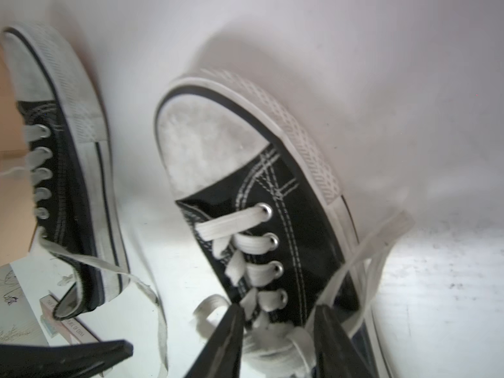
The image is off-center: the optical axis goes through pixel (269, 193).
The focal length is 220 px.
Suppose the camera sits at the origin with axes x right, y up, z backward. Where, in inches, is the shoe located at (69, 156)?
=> [-6.8, 1.1, -7.3]
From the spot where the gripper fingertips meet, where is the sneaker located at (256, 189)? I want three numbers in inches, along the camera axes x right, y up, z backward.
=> [-0.3, 2.1, -0.3]
